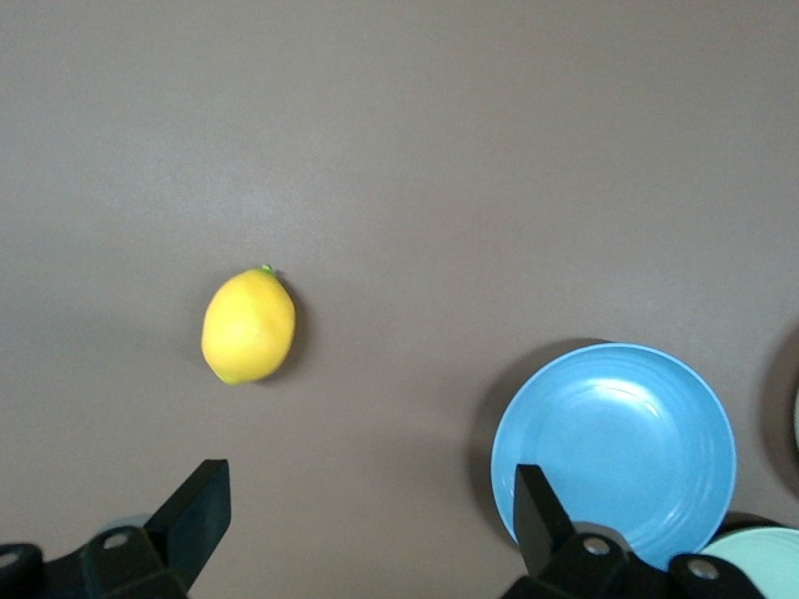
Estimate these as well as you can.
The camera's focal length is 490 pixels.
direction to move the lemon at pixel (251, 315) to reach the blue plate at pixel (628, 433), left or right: right
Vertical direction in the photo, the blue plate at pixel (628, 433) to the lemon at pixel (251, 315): up.
